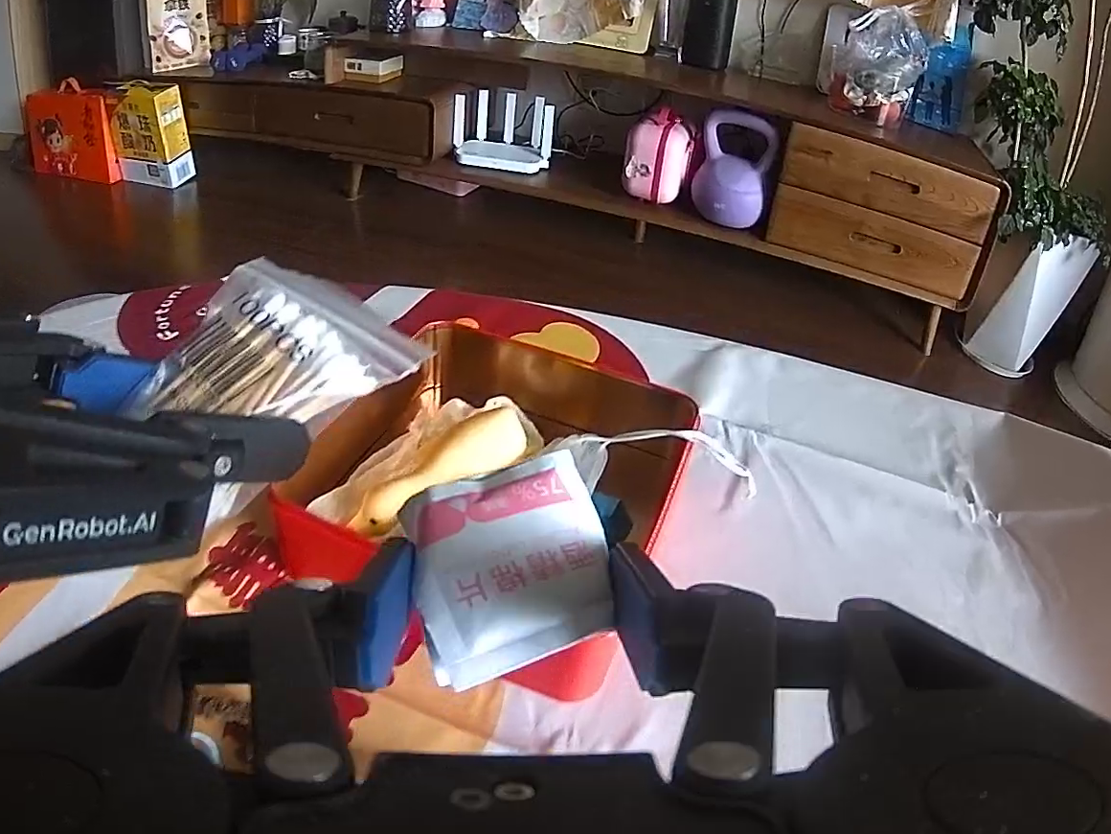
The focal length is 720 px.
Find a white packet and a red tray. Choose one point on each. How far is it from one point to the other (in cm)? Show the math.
White packet: at (517, 580), depth ≈ 13.2 cm
Red tray: at (666, 465), depth ≈ 37.4 cm
Offset across the image ≈ 8.0 cm
Depth offset = 37.4 - 13.2 = 24.2 cm
Straight-line distance = sqrt(offset across the image^2 + depth offset^2) = sqrt(8.0^2 + 24.2^2) = 25.5 cm
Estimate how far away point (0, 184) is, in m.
2.017
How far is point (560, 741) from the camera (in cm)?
29.3
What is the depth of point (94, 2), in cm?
175.9
